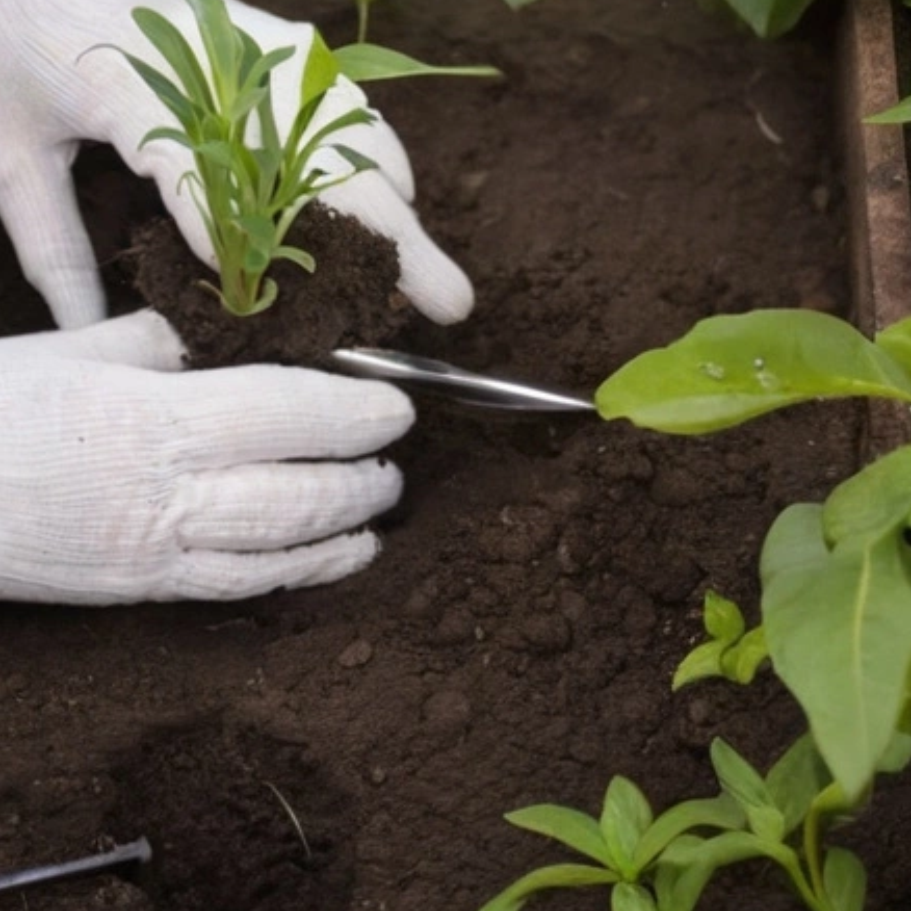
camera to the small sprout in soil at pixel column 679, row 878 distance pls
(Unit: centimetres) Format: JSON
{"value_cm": 88.8}
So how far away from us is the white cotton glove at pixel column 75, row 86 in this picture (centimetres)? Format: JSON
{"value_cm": 111.2}
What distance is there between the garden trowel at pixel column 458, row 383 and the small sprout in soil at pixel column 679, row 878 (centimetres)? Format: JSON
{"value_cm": 24.4}
